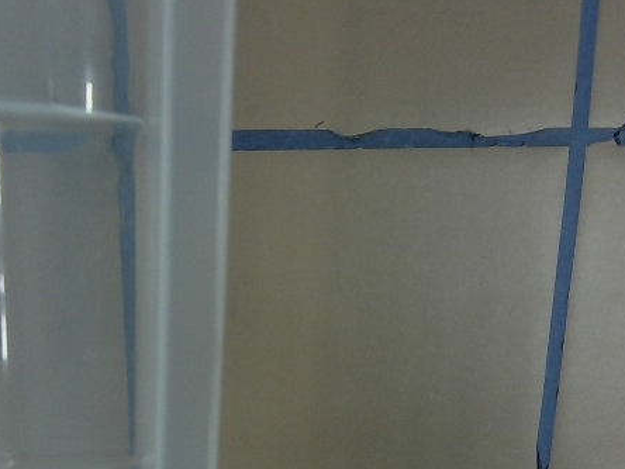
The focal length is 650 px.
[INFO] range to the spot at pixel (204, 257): 13.2 inches.
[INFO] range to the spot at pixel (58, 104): 12.0 inches.
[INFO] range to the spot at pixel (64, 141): 12.1 inches.
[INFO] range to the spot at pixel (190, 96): 12.4 inches.
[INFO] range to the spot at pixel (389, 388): 14.6 inches.
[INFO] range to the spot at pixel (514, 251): 14.5 inches.
